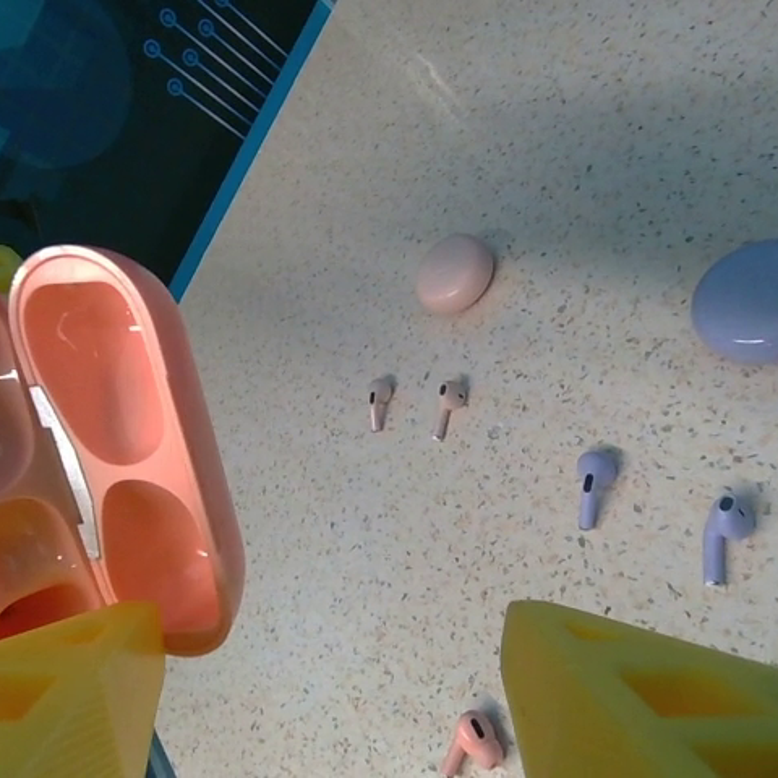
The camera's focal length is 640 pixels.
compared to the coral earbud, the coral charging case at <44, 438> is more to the left in this shot.
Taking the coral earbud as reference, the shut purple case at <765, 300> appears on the right side in the photo.
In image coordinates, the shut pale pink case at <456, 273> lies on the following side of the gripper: right.
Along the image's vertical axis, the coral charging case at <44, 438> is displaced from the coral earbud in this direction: up.
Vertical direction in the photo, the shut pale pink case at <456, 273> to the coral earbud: down.
